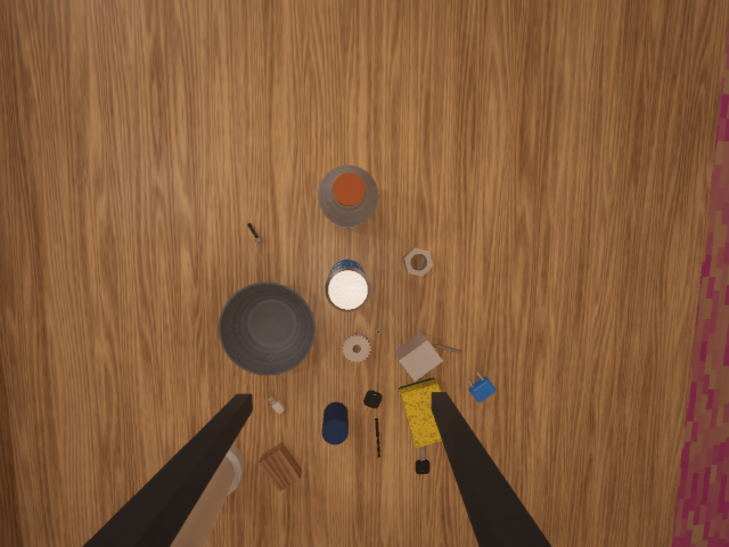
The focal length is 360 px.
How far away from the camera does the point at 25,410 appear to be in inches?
21.35

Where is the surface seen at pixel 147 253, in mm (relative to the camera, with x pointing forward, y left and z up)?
(528, 316, 29)

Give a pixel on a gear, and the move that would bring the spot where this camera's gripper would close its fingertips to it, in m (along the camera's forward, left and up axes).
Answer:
(355, 353), offset (0.414, 0.004, -0.074)

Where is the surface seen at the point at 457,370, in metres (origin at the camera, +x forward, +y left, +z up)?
(0.574, -0.147, -0.154)

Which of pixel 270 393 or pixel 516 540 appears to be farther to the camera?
pixel 270 393

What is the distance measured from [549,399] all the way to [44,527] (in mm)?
820

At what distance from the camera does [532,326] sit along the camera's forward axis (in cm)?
57.3

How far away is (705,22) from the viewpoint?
21.18 inches

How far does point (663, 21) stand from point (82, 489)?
1126 mm

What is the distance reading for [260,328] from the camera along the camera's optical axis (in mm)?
545

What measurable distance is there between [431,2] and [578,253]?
1.406ft

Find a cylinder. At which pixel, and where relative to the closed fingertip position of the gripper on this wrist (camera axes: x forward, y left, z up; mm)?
(335,423), offset (380, 33, -165)

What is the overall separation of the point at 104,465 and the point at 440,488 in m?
0.529

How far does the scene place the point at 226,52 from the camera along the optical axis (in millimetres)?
505

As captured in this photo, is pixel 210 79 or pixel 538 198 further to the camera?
pixel 538 198

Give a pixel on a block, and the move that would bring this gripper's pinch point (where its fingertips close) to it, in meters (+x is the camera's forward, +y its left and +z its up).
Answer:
(418, 357), offset (0.385, -0.086, -0.073)

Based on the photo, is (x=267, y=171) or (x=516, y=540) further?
(x=267, y=171)

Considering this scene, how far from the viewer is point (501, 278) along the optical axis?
56.2cm

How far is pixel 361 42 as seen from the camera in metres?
0.514

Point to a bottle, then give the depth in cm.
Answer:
[347, 196], 33.9 cm

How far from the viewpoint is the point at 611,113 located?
1.786 ft

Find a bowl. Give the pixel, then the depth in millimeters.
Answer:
(267, 328), 546 millimeters

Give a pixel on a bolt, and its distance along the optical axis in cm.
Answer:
(254, 233), 52.7 cm
